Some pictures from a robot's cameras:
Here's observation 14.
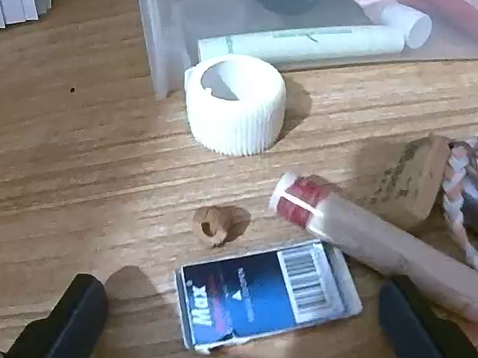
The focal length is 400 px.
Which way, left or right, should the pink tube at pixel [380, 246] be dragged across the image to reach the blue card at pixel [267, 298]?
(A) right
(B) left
(B)
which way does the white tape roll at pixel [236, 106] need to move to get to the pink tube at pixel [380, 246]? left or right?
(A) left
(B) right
(B)
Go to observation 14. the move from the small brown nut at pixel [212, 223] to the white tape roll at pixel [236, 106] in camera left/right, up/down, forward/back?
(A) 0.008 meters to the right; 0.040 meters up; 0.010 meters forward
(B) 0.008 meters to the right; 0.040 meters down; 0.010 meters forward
(A)
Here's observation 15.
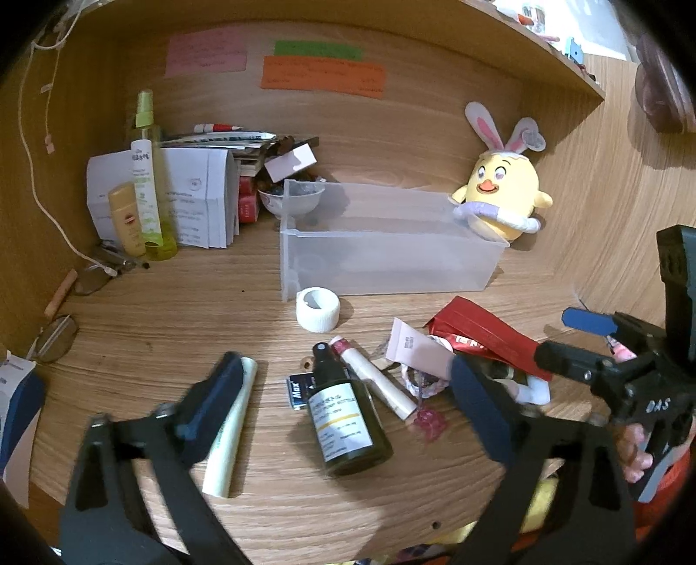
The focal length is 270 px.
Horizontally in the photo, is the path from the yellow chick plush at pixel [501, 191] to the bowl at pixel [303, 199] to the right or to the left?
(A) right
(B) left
(B)
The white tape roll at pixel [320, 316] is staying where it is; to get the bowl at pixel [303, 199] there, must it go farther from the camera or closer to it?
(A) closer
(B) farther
(A)
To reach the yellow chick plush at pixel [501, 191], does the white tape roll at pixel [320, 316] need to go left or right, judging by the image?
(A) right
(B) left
(A)
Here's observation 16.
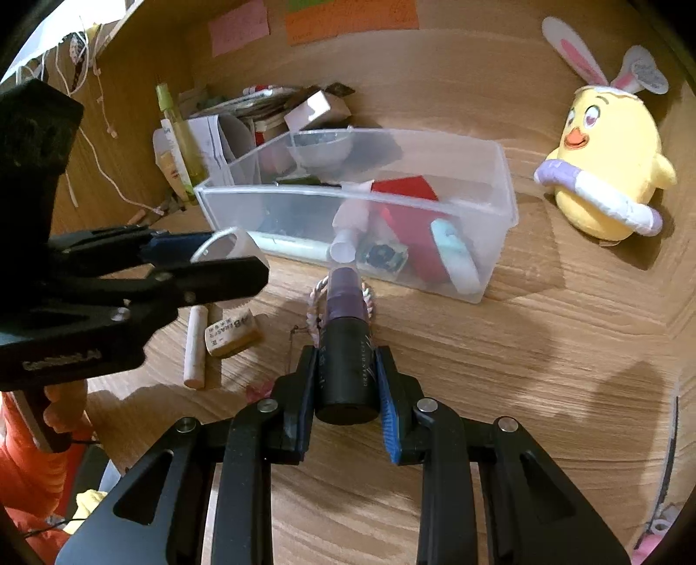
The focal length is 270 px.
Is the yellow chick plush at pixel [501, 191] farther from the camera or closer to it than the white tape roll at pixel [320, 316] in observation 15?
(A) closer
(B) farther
(B)
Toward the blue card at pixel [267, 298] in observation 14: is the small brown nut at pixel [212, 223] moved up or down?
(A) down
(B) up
(A)
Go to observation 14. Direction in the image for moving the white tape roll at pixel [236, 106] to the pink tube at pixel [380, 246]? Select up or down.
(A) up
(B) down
(B)
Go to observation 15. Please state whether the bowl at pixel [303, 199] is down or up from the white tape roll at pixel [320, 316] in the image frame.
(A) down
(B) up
(B)
